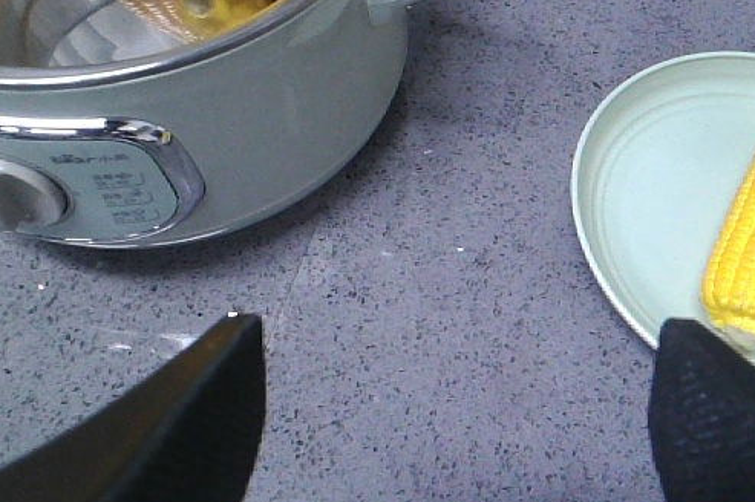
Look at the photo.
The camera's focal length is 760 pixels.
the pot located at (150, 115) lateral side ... left
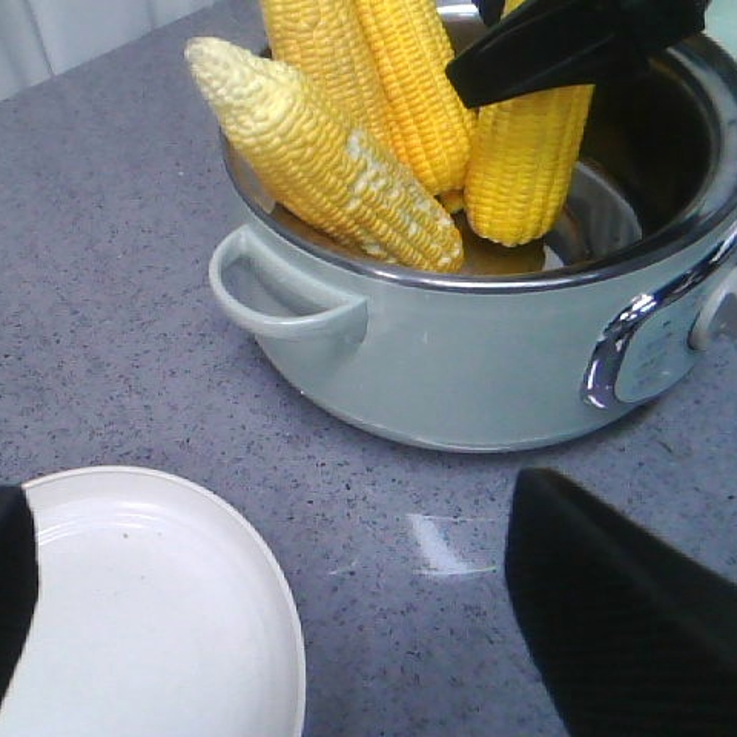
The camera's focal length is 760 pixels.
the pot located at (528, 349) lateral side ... right
